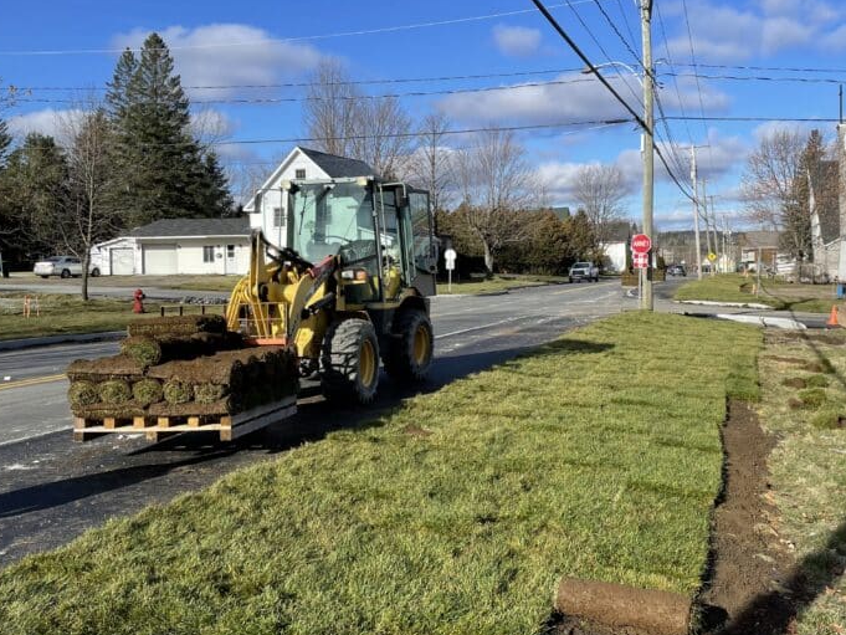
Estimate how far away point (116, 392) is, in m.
6.742
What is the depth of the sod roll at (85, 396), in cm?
677.7
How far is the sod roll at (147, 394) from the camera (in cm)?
668.8
